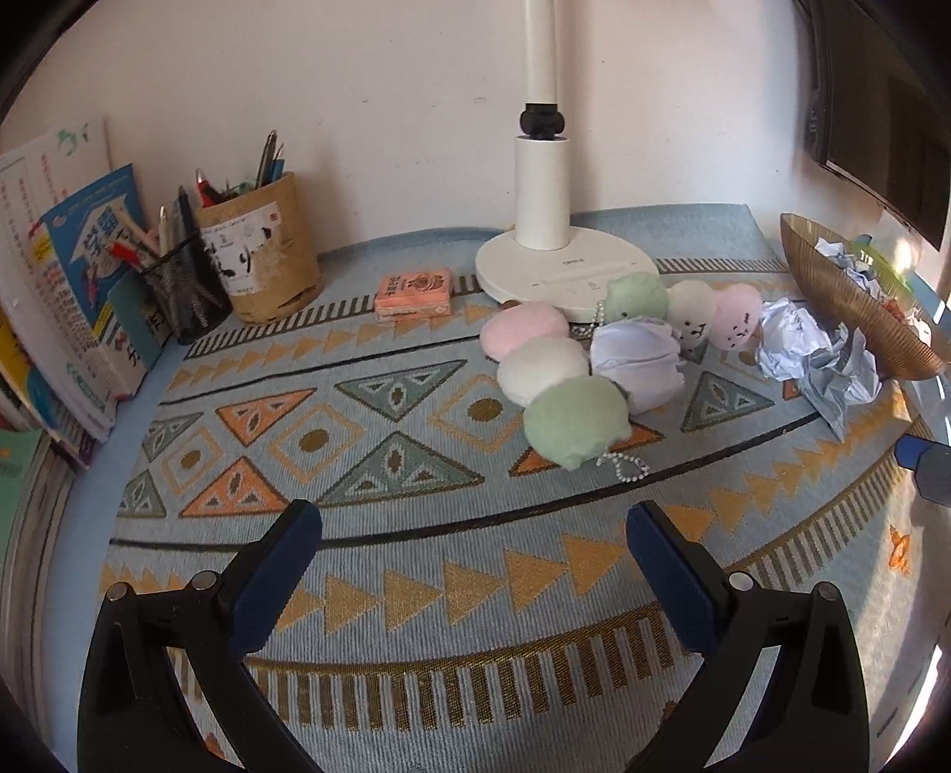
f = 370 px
The pen holder at [255, 237] and the orange box at [404, 296] are 13.7 cm apart.
The pen holder at [255, 237] has a depth from the camera of 23.6 cm.
The white desk lamp lies at roughly 28.3 cm from the camera.
The true width of the orange box is 5.7 cm.
